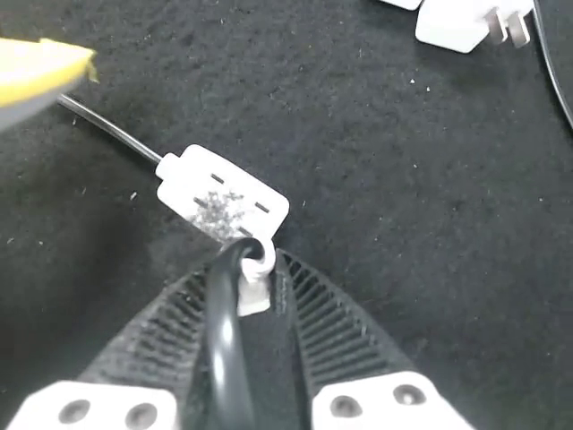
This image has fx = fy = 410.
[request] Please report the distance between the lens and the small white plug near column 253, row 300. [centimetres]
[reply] 13.2 centimetres.
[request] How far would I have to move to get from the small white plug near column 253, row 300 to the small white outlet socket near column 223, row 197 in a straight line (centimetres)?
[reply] 5.0 centimetres.
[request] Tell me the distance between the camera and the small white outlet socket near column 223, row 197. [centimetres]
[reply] 16.6 centimetres.
